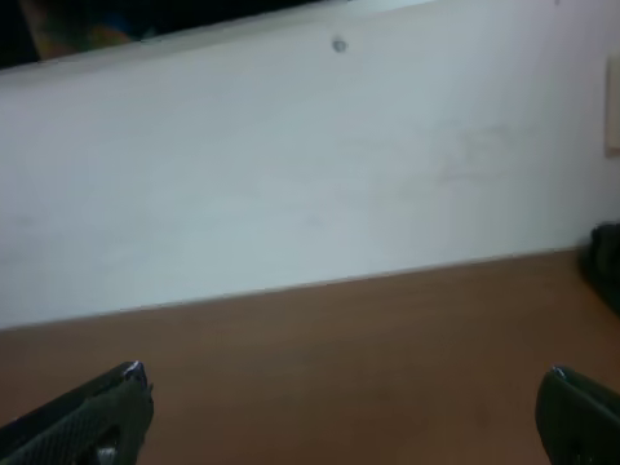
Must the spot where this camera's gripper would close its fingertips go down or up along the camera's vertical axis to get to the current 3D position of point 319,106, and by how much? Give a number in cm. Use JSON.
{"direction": "up", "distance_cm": 20.8}

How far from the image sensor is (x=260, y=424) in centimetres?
40.0

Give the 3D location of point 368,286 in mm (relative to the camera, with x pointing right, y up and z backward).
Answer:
(89, -80, -623)

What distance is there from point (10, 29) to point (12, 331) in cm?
47.3

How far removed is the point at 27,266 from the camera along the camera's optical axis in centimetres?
70.8

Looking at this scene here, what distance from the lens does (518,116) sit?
0.551m

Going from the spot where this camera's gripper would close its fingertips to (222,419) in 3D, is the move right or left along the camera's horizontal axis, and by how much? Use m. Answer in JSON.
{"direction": "left", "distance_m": 0.092}

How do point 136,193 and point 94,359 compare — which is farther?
point 136,193

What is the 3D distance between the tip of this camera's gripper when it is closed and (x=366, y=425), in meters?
0.309

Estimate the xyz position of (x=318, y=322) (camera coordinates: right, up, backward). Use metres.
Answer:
(0.012, -0.118, -0.555)

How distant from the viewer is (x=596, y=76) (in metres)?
0.524

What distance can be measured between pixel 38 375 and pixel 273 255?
1.137 feet

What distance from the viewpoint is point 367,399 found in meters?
0.400

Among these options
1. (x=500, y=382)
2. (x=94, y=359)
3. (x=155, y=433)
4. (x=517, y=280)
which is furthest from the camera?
(x=94, y=359)

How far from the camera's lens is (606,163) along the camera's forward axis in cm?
55.6

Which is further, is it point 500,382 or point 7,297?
point 7,297

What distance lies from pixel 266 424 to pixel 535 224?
46.5 centimetres

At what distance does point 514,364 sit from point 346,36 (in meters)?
0.442

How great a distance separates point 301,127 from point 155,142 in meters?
0.212

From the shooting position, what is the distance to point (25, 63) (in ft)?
1.995

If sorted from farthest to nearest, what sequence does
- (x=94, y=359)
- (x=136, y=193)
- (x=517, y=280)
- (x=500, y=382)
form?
(x=136, y=193) > (x=94, y=359) > (x=517, y=280) > (x=500, y=382)

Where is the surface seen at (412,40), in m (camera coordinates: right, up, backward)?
(0.135, 0.251, -0.537)

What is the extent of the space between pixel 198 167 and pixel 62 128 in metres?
0.200

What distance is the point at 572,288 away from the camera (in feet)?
1.641

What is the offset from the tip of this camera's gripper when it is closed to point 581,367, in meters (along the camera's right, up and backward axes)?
(0.249, -0.093, -0.279)

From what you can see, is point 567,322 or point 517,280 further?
point 517,280

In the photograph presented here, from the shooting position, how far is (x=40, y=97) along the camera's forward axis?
615mm
